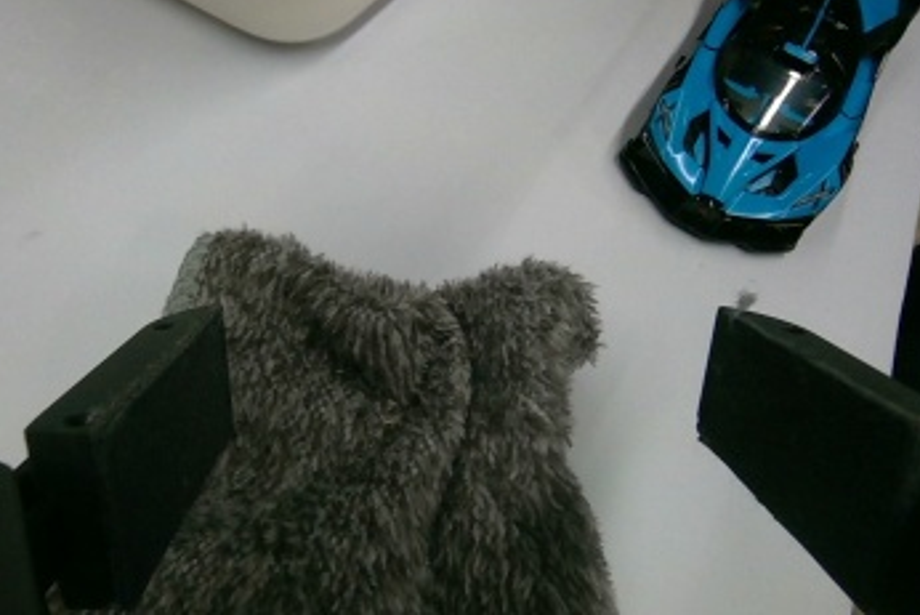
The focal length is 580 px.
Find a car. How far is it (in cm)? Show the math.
Location: (737, 155)
Opposite edges: (701, 35), (858, 135)
Size in the image = √((858 − 701)² + (135 − 35)²) = 186 px
Physical size ≈ 6.5 cm
Depth = focal length × physical size / size in the image = 580 × 6.5 / 186 = 20.3 cm
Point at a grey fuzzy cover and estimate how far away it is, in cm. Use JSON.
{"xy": [392, 501], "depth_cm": 11.5}
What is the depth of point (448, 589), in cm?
11.2
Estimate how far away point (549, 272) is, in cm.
14.1
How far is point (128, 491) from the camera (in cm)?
6.6
